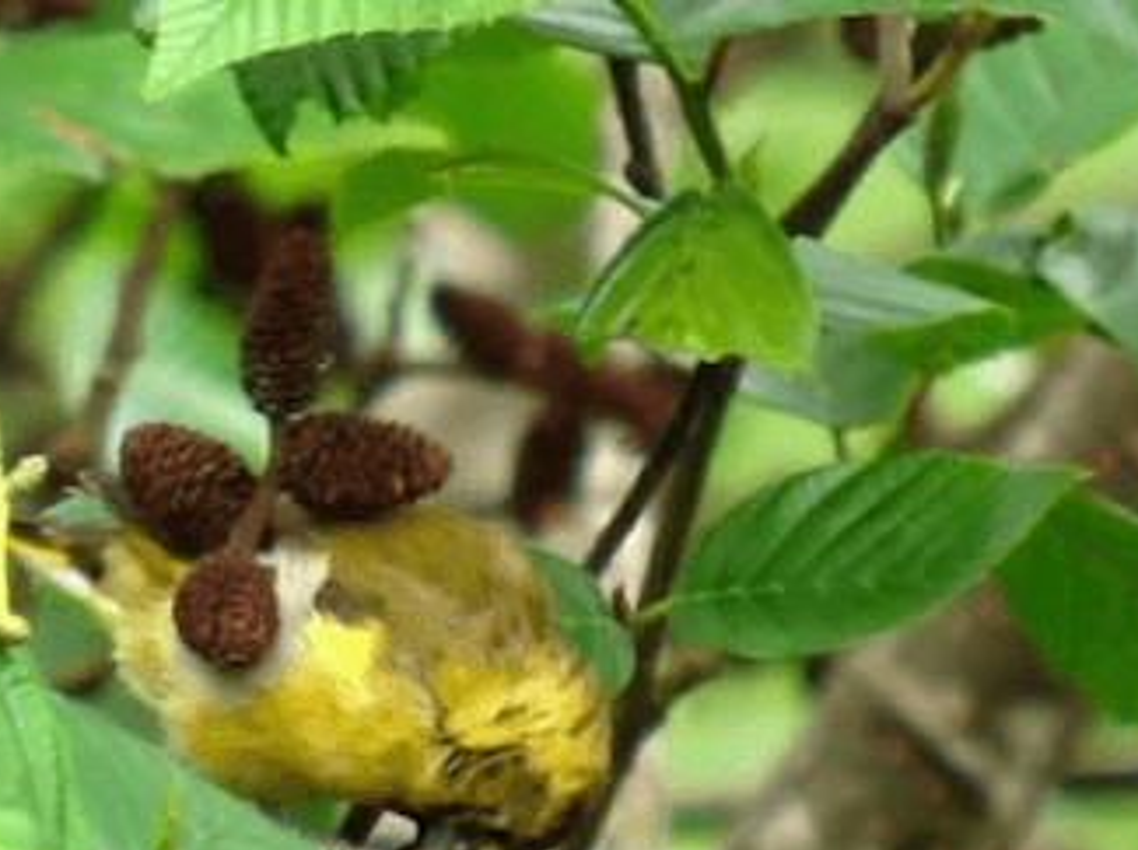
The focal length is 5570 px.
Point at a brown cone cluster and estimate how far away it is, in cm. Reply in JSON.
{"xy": [295, 470], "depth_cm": 84.3}
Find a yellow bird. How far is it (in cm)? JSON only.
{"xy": [369, 673], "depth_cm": 94.4}
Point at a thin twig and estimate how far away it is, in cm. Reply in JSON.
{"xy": [625, 750], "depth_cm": 93.5}
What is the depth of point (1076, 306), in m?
0.898
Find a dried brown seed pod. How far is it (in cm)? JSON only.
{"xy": [292, 323], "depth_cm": 80.0}
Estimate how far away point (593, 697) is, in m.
0.912
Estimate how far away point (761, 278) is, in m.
0.795
